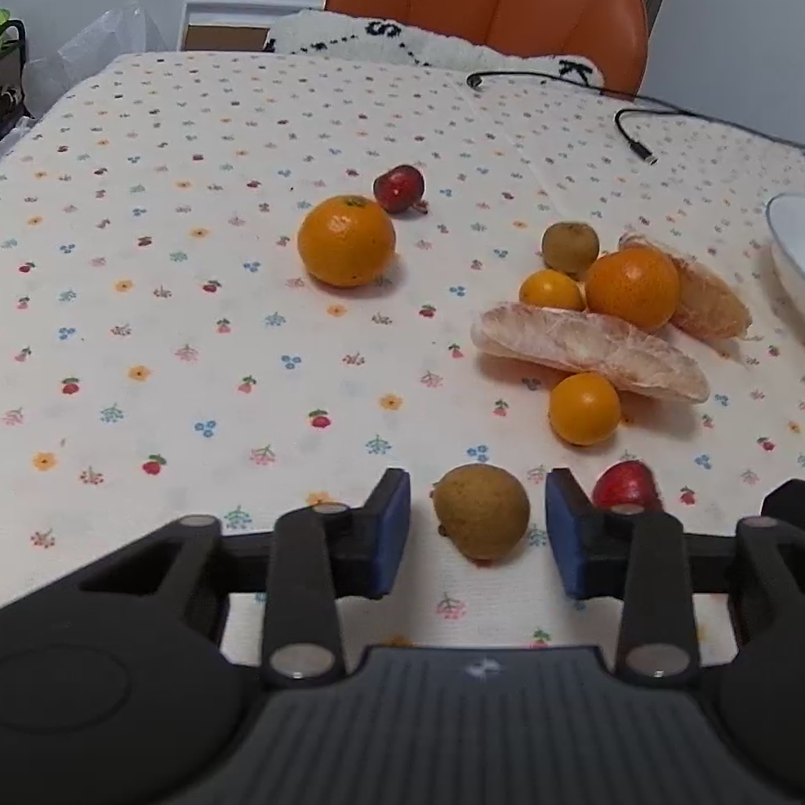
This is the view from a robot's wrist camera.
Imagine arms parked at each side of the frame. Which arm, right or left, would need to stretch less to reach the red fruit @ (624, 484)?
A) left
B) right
B
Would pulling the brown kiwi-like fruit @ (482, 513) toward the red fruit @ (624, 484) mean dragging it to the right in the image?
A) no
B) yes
B
